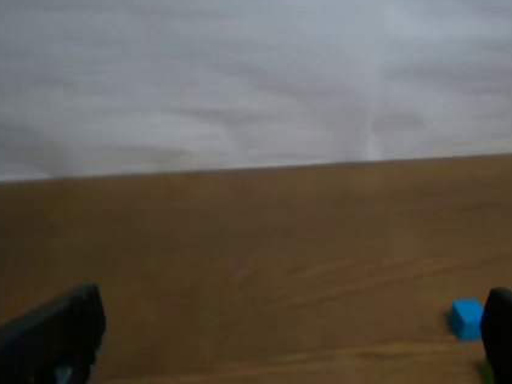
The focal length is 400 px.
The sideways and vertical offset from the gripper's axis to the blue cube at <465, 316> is 0.161 metres right and 0.231 metres down.
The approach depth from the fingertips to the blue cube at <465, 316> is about 0.219 metres.
